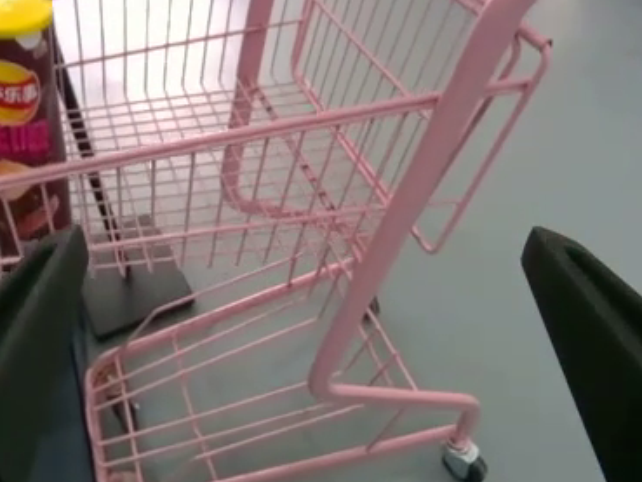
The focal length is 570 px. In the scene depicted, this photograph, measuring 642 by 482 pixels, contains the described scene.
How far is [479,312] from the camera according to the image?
1.262m

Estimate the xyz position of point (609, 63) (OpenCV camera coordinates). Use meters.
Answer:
(0.957, -0.592, 2.060)

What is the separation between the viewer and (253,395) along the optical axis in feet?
3.478

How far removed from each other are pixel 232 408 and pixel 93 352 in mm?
298

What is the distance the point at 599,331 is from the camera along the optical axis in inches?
3.89

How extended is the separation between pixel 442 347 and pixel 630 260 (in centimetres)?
56.2

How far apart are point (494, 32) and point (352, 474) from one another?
31.90 inches

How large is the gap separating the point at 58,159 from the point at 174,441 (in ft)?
2.181

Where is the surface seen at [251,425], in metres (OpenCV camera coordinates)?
(-0.124, 0.325, 0.987)

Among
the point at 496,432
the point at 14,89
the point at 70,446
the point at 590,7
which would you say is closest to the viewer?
the point at 14,89

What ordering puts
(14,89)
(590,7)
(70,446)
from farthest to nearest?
(590,7) → (70,446) → (14,89)

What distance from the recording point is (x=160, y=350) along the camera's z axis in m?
1.074

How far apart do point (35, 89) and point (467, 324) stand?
1.033 metres

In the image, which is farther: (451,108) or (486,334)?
(486,334)

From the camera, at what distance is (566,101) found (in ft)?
6.176

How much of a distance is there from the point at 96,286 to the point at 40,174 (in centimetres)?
84.8

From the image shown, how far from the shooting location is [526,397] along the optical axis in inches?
44.51

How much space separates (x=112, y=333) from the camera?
3.614ft

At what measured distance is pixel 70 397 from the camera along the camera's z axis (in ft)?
2.968

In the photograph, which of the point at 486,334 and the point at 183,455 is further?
the point at 486,334

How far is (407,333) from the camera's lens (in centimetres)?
121.3

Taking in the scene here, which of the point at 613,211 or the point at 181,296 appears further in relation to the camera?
the point at 613,211

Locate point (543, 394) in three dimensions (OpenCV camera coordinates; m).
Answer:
(0.422, 0.296, 1.139)
